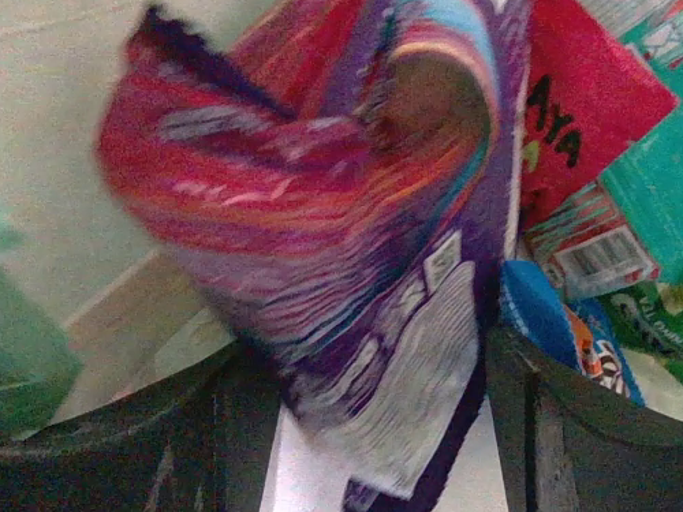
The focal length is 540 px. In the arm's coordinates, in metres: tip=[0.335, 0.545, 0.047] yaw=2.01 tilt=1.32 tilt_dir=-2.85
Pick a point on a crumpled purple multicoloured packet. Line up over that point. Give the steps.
Crumpled purple multicoloured packet: at (343, 205)
Going straight down, the gripper lands at: (395, 328)
Gap right in the picture ≈ -0.035 m
Gap up in the picture ≈ 0.009 m
Picture right, in the arm's axes = (cos(yaw), sin(yaw)) = (cos(2.01), sin(2.01)) = (-0.425, 0.905)
Picture up, in the arm's axes = (-sin(yaw), cos(yaw)) = (-0.905, -0.425)
Move = gap right × picture right + gap up × picture up = -0.035 × (-0.425, 0.905) + 0.009 × (-0.905, -0.425) = (0.007, -0.036) m
Target = tip + move = (0.335, 0.545) + (0.007, -0.036) = (0.342, 0.509) m
Distance to move = √(0.007² + (-0.036)²) = 0.037 m
Lined up before the move (within 0.02 m)? 0.037 ≥ 0.02, so no
